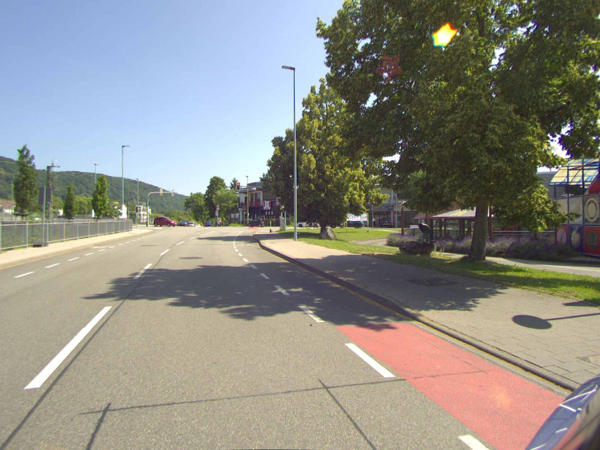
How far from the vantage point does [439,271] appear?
942cm

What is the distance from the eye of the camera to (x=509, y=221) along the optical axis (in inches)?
341

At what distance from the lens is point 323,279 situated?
9294 millimetres

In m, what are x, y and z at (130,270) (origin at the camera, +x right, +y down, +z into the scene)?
(-4.82, 1.24, 10.27)

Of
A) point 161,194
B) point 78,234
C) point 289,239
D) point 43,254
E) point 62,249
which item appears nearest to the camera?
point 43,254

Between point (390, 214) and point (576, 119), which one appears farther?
point (390, 214)

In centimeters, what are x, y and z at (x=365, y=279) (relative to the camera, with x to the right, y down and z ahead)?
(146, 117, 851)

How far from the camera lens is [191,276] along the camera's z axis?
9277mm

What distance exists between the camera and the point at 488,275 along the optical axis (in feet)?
27.8

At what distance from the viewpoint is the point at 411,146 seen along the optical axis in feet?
38.1

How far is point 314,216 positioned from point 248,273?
20471 mm

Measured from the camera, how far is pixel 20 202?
19.9 meters

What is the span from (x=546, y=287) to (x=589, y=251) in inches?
473

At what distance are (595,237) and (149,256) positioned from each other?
18.3 metres

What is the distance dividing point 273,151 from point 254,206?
47572 millimetres

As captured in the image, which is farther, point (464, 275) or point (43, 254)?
point (43, 254)

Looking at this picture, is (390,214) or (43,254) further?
(390,214)

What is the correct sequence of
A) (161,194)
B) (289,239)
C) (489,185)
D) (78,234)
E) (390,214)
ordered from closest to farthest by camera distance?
(489,185)
(289,239)
(78,234)
(161,194)
(390,214)

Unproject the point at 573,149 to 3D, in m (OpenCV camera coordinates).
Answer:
(7.55, -2.03, 10.92)

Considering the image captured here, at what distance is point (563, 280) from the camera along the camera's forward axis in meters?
7.74

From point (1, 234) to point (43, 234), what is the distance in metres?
4.30

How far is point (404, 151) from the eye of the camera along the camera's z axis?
11.8 metres

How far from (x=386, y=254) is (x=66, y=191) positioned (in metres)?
24.6
